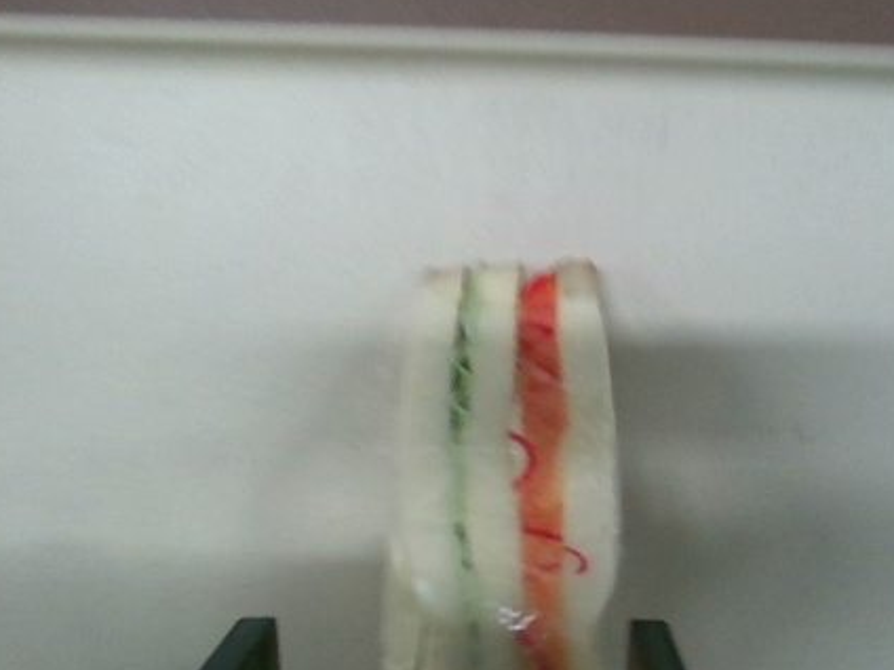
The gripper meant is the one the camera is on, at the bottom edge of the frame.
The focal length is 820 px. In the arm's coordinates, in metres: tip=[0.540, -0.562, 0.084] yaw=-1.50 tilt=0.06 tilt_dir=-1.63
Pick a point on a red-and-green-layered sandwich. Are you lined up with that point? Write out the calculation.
Red-and-green-layered sandwich: at (509, 586)
Spot straight below the gripper: (457, 617)
Gap right in the picture ~ 0.010 m
Gap up in the picture ~ 0.005 m
Picture right, in the arm's axes = (cos(yaw), sin(yaw)) = (cos(-1.50), sin(-1.50)) = (0.071, -0.997)
Picture up, in the arm's axes = (-sin(yaw), cos(yaw)) = (0.997, 0.071)
Move = gap right * picture right + gap up * picture up = 0.010 * (0.071, -0.997) + 0.005 * (0.997, 0.071) = (0.006, -0.010) m
Target = tip + move = (0.540, -0.562) + (0.006, -0.010) = (0.546, -0.572) m
Distance to move = sqrt(0.006**2 + (-0.010)**2) = 0.012 m
Lined up (within 0.02 m)? 0.012 < 0.02, so yes
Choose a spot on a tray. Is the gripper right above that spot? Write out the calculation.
Tray: at (91, 291)
Spot straight below the gripper: (457, 617)
Gap right in the picture ~ -0.097 m
Gap up in the picture ~ 0.068 m
Picture right, in the arm's axes = (cos(yaw), sin(yaw)) = (cos(-1.50), sin(-1.50)) = (0.071, -0.997)
Picture up, in the arm's axes = (-sin(yaw), cos(yaw)) = (0.997, 0.071)
Move = gap right * picture right + gap up * picture up = -0.097 * (0.071, -0.997) + 0.068 * (0.997, 0.071) = (0.061, 0.102) m
Target = tip + move = (0.540, -0.562) + (0.061, 0.102) = (0.601, -0.460) m
Distance to move = sqrt(0.061**2 + 0.102**2) = 0.119 m
Lined up (within 0.02 m)? 0.119 >= 0.02, so no
